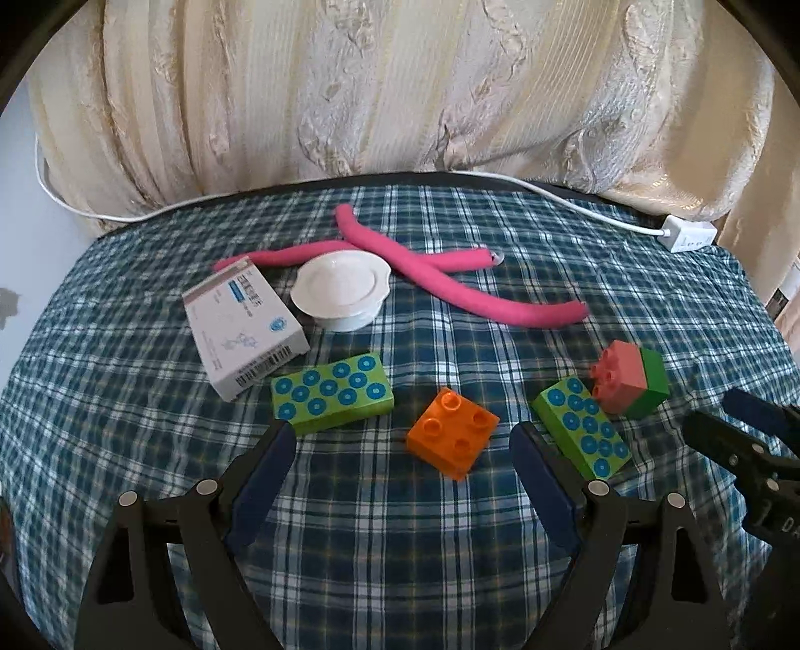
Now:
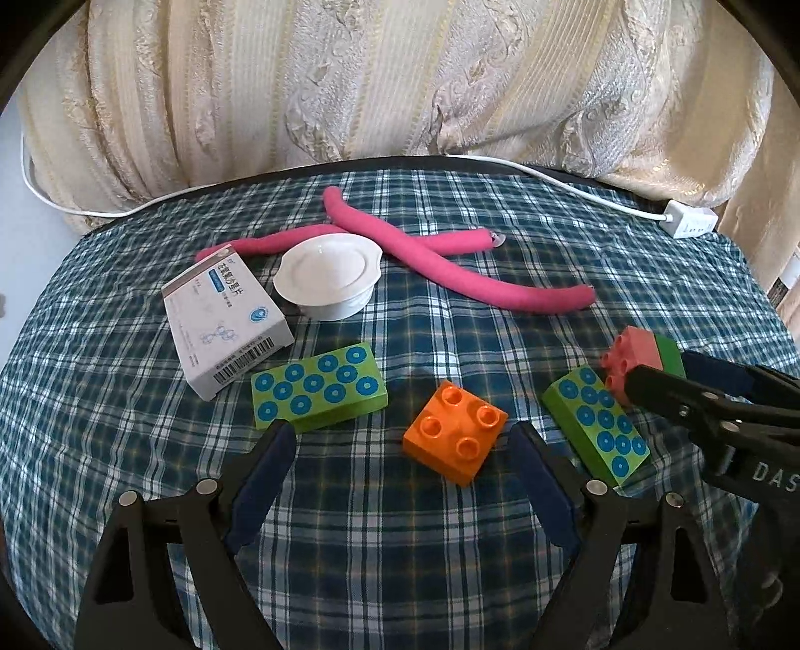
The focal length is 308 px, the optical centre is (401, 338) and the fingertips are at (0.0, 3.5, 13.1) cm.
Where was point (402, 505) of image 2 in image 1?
[404, 496]
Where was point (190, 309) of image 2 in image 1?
[212, 317]
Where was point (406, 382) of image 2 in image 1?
[410, 388]
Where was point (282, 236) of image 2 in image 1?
[297, 250]
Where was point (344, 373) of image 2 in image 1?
[355, 379]
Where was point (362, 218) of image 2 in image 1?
[371, 235]
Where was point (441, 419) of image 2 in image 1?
[441, 421]
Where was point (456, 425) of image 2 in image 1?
[453, 427]
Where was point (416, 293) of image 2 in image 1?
[420, 307]
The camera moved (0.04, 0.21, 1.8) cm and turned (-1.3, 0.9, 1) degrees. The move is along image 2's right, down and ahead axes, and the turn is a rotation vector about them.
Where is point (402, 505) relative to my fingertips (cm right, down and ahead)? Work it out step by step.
Match in image 1: (404, 496)
Lens distortion: large, but it mostly cancels out here
Without the rotation = (404, 496) rotated by (1.3, -0.9, -1) degrees = (402, 487)
Shift in y = 487 - 505 = -18 px
Pixels from centre = 487 - 338 = 149 px
Depth = (focal length * move down - pixels from centre * move ahead) / shift = (308 * 0.21 - 149 * 1.8) / (-18) = (64.68 - 268.2) / (-18) = -203.52 / (-18) = 11.3 cm
Right of the camera: about 0.0 cm
Down from the camera: about 6.8 cm
From the fingertips = (right, down, depth) - fingertips = (0.0, 6.8, 11.3) - (0.0, 3.5, 13.1) = (0.0, 3.3, -1.8) cm
Between the fingers? no
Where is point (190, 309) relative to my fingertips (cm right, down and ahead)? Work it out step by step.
Match in image 1: (212, 317)
Lens distortion: too large to triangulate
Depth: about 15.4 cm
Right of the camera: about -12.7 cm
Down from the camera: about -1.7 cm
From the fingertips = (right, down, depth) - fingertips = (-12.7, -1.7, 15.4) - (0.0, 3.5, 13.1) = (-12.7, -5.2, 2.3) cm
Between the fingers? no
